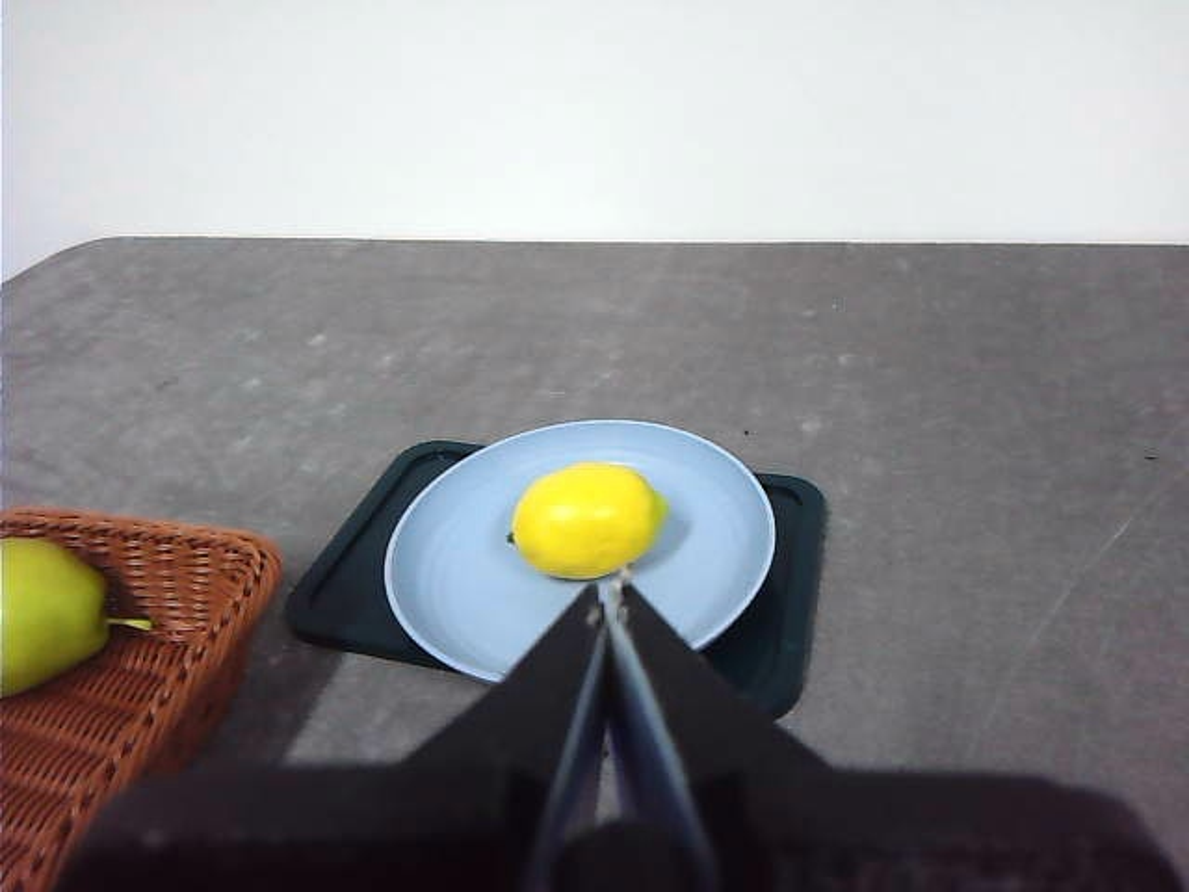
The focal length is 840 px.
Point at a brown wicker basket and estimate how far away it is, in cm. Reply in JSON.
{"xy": [112, 686], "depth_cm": 41.9}
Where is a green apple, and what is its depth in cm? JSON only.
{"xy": [49, 612], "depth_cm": 39.4}
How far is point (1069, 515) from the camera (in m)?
0.455
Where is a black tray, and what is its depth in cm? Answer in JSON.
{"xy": [353, 577], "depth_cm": 47.0}
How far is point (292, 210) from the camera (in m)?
0.902
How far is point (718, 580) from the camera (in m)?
0.429
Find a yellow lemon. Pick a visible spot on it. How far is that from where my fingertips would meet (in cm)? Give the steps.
Where the fingertips would meet: at (615, 644), depth ~ 12.3 cm
Yellow lemon: at (587, 523), depth ~ 41.2 cm
Forward = object depth - fingertip depth = 41.2 - 12.3 = 28.9 cm
Right of the fingertips ~ -1.2 cm
Down from the fingertips ~ 1.0 cm
Total distance = sqrt(forward**2 + right**2 + down**2) = sqrt(28.9**2 + (-1.2)**2 + 1.0**2) = 28.9 cm
